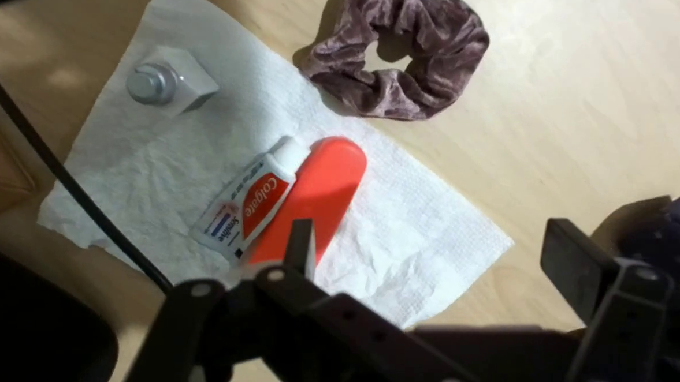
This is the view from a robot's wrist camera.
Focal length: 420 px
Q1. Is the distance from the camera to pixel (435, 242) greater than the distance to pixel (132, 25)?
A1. Yes

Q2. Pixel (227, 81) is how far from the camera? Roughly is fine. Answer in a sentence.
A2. I'd estimate 27 centimetres.

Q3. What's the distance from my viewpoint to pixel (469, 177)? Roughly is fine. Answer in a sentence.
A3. It's roughly 30 centimetres from the lens.

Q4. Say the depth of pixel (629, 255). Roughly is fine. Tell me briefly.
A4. Estimated at 31 centimetres.

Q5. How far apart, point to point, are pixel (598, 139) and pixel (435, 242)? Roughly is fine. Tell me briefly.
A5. ~14 centimetres

